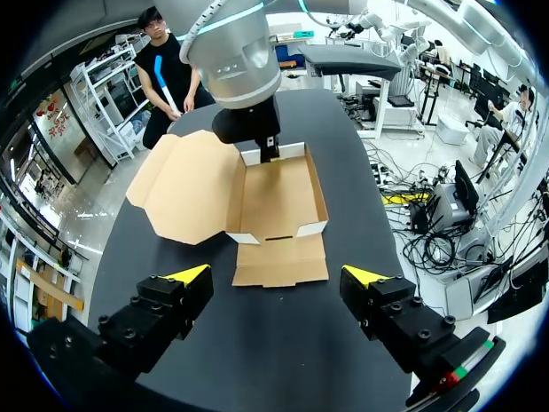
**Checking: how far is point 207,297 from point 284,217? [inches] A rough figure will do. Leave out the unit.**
9

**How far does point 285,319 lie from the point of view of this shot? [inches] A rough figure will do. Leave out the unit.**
9

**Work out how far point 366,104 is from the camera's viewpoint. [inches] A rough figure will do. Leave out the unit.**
64

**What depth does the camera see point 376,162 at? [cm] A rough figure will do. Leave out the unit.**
136

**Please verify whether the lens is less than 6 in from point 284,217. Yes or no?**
no

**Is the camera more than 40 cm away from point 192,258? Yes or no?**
no

